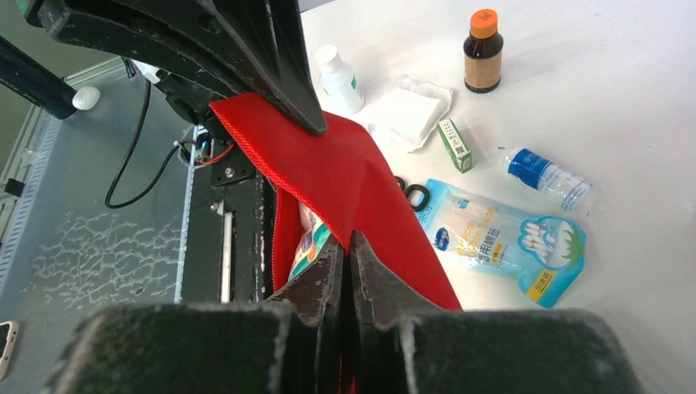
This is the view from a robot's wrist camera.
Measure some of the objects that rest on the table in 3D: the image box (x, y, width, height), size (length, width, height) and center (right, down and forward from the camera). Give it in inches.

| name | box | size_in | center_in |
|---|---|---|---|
| white plastic bottle | [503, 149, 96, 67] | [3.8, 1.7, 1.2] | [8.1, -0.5, 14.3] |
| green and white box | [437, 118, 36, 55] | [2.3, 0.8, 1.3] | [4.9, -2.2, 16.2] |
| brown medicine bottle | [464, 9, 39, 84] | [1.5, 1.4, 3.8] | [6.4, -6.5, 16.5] |
| white gauze packet | [369, 76, 84, 76] | [4.2, 3.4, 0.7] | [3.3, -4.5, 18.3] |

